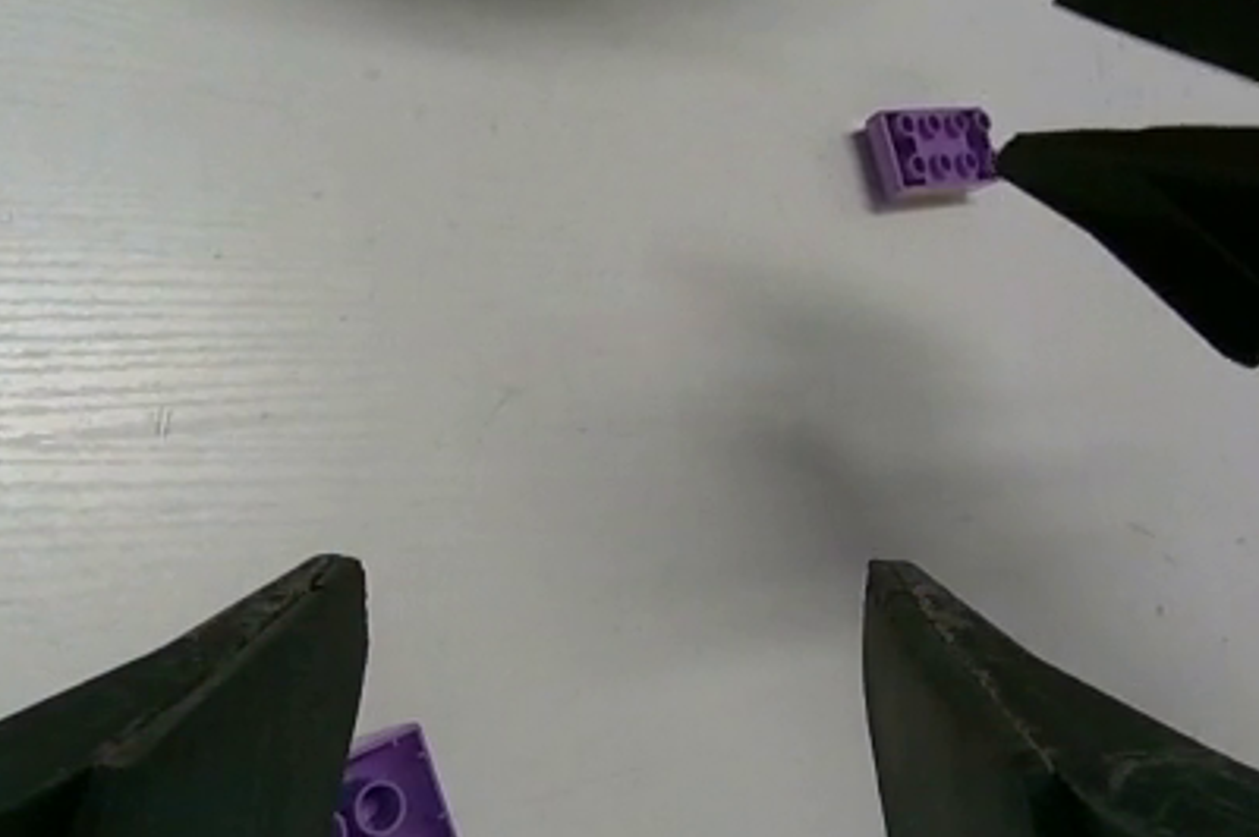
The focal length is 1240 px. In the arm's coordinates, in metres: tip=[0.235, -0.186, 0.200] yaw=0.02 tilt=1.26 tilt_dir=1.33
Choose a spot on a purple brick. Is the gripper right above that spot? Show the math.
Purple brick: pixel (933, 152)
Going straight down, the gripper lands at: (145, 690)
Offset right in the picture ≈ 0.261 m
Offset up in the picture ≈ 0.218 m
Picture right, in the arm's axes = (cos(yaw), sin(yaw)) = (cos(0.02), sin(0.02)) = (1.000, 0.020)
Picture up, in the arm's axes = (-sin(yaw), cos(yaw)) = (-0.020, 1.000)
Move = offset right * picture right + offset up * picture up = 0.261 * (1.000, 0.020) + 0.218 * (-0.020, 1.000) = (0.257, 0.223) m
New position = tip + move = (0.235, -0.186) + (0.257, 0.223) = (0.492, 0.037) m
Distance to move = sqrt(0.257^2 + 0.223^2) = 0.340 m
Lined up (within 0.02 m)? 0.340 >= 0.02, so no
